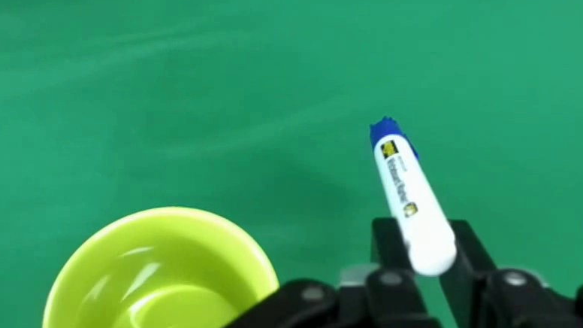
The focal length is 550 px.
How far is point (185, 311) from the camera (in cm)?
28.6
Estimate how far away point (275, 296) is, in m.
0.120
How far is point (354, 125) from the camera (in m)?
0.378
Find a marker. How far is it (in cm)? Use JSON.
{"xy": [414, 206], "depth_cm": 16.5}
